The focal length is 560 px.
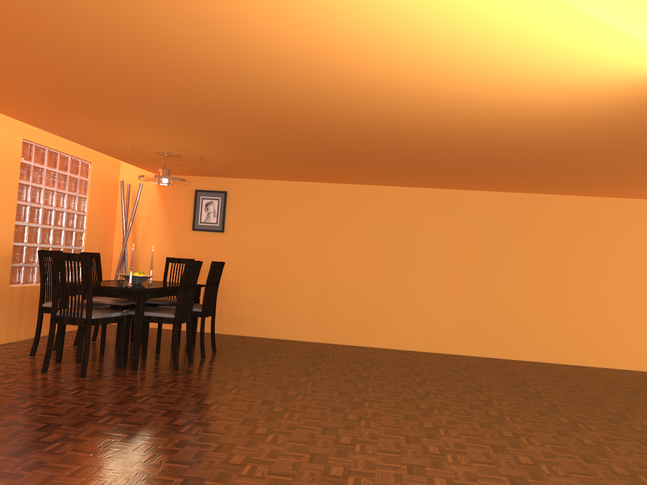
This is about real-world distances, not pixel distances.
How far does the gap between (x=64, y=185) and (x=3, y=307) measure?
132 centimetres

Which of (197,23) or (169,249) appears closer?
(197,23)

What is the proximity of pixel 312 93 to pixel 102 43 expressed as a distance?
39.9 inches

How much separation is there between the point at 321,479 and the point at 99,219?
4.62 m

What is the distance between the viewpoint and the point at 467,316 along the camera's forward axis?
5794 millimetres

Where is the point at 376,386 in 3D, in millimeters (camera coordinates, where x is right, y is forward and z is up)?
(379, 3978, -1025)

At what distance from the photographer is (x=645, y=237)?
5609mm

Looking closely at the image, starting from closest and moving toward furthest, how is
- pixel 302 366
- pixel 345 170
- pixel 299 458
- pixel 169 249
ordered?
pixel 299 458 → pixel 302 366 → pixel 345 170 → pixel 169 249

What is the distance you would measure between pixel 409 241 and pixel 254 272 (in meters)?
1.70

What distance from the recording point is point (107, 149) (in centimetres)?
496

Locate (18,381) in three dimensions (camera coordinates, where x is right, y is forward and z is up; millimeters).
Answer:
(-1865, 3420, -846)

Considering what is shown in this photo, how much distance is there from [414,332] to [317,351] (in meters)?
1.13

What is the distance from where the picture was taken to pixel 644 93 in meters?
2.53

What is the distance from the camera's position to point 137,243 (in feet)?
20.6

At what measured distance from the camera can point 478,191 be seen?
584 cm

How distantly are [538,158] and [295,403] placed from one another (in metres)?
2.43

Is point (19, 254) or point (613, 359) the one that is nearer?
point (19, 254)

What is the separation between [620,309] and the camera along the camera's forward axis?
221 inches

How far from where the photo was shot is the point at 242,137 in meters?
4.07

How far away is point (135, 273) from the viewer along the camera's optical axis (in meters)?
4.43

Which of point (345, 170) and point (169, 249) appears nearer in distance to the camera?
point (345, 170)

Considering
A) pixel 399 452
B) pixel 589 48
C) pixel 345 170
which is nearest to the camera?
pixel 589 48

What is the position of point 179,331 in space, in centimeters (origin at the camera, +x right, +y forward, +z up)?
(-130, 507, -81)
